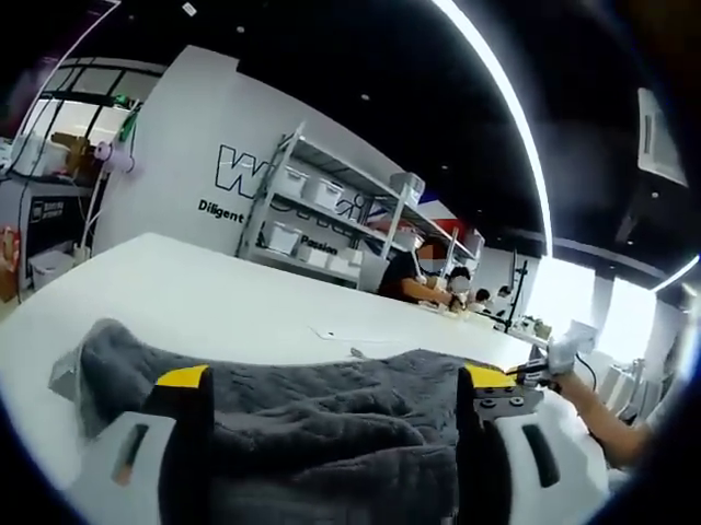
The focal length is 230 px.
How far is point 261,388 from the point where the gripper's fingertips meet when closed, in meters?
0.121

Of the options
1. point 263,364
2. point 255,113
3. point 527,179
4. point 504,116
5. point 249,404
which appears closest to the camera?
point 249,404

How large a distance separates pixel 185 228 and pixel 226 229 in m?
0.473

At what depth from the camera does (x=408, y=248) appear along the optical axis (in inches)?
125.86

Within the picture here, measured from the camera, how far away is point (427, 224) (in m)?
3.489

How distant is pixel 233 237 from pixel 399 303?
196.2cm

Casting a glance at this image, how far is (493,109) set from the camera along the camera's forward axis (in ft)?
5.400

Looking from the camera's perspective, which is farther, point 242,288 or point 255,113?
point 255,113

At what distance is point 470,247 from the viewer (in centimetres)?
499.2

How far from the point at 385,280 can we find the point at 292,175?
1.290 metres

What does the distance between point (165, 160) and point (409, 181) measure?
297.8cm

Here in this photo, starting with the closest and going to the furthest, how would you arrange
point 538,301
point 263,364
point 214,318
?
point 263,364 < point 214,318 < point 538,301

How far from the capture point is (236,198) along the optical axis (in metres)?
2.285

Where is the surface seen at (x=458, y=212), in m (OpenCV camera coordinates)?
(2.641, -1.188, 4.710)

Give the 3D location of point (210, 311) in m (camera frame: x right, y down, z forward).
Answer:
(-0.214, 0.075, 0.326)

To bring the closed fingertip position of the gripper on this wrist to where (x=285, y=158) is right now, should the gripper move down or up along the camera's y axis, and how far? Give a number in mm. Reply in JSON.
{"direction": "up", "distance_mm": 996}

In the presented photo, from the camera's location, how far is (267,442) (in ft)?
0.401

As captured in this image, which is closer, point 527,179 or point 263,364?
point 263,364

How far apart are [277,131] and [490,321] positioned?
2892mm

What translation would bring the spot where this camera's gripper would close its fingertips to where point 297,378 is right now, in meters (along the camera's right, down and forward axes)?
(-0.047, 0.074, 0.102)

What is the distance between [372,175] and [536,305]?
6.001 m

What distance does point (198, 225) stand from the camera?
2.113m

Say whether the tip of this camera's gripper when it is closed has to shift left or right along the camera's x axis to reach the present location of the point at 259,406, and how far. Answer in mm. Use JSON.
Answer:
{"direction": "left", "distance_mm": 70}

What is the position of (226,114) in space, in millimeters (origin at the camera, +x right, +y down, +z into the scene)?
(-1280, -1656, 1902)

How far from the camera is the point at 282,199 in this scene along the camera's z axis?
2.527 meters

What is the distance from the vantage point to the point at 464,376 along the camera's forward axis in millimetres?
93

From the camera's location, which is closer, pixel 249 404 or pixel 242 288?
pixel 249 404
